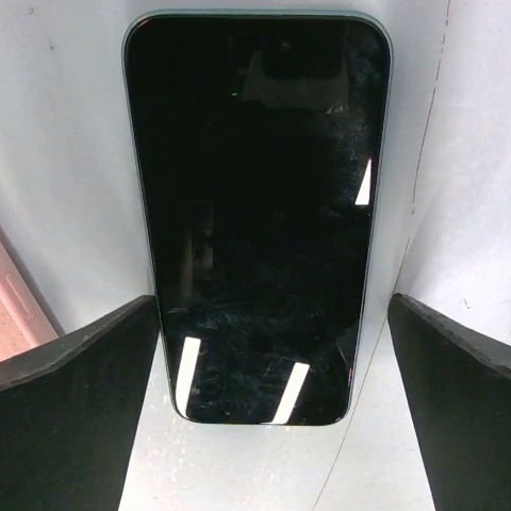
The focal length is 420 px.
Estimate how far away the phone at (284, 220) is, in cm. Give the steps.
Real size ≈ 7.1 cm
Endpoints: (147, 218), (372, 222)
Size in the image = √((372 - 147)² + (222 - 218)²) = 225 px
Depth = focal length · real size / size in the image = 420 · 7.1 / 225 = 13.3 cm
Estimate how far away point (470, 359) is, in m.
0.087
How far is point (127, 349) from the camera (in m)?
0.116
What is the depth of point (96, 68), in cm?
12.0
